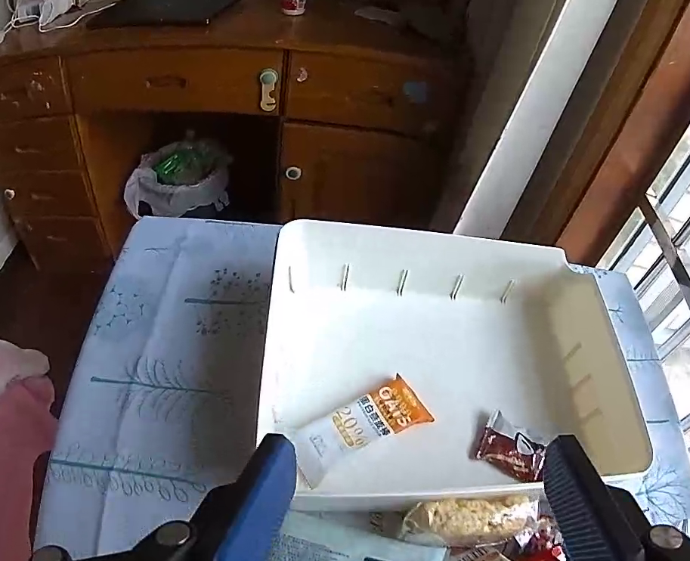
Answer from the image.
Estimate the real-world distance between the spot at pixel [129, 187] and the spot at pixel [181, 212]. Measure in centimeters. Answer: 16.9cm
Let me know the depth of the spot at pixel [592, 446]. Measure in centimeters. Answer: 37.5cm
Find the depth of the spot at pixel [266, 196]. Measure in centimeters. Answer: 138.7cm
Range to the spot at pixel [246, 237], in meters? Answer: 0.523m
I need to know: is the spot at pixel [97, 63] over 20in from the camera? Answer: Yes
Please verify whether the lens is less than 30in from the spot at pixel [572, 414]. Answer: Yes
